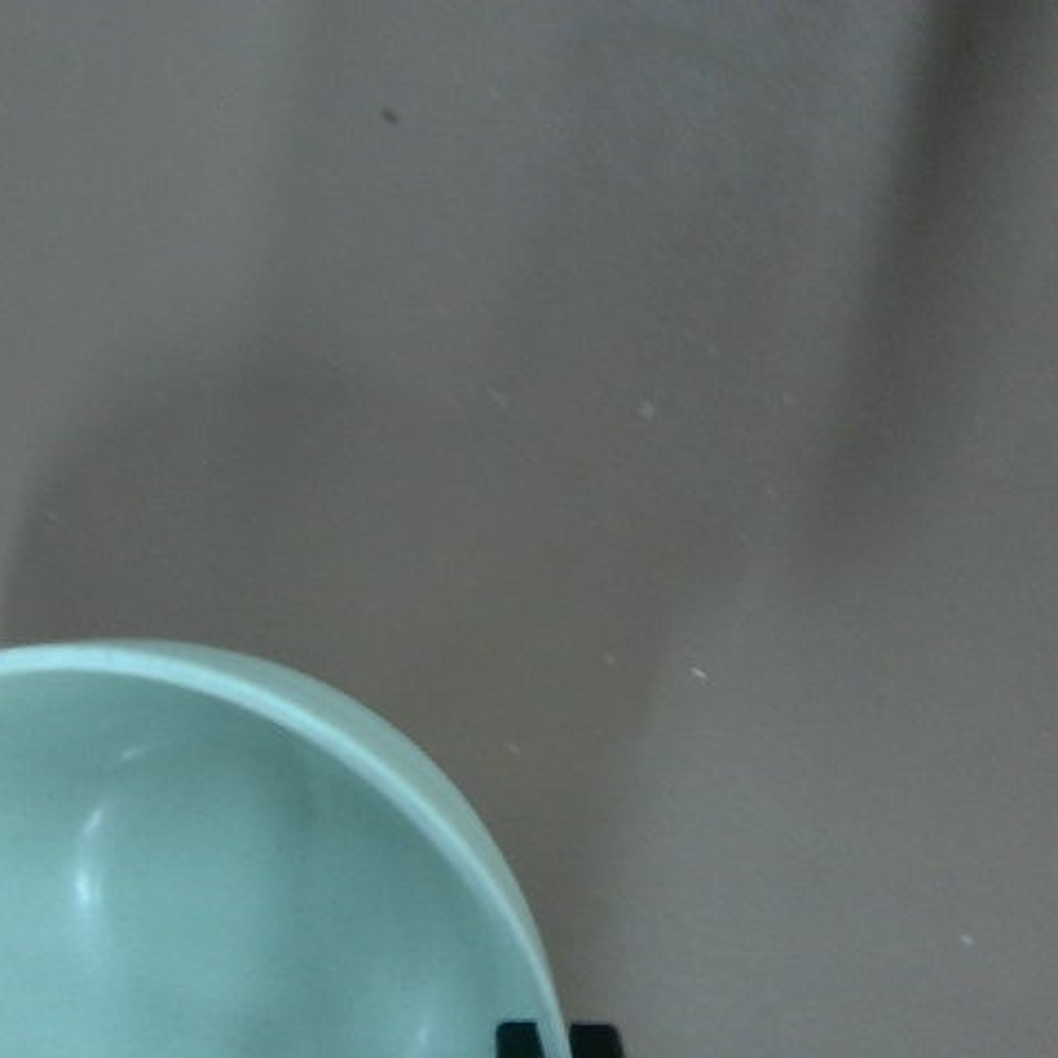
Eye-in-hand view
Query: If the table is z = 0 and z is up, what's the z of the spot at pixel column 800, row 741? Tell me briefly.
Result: The spot at pixel column 800, row 741 is 0.0 centimetres above the table.
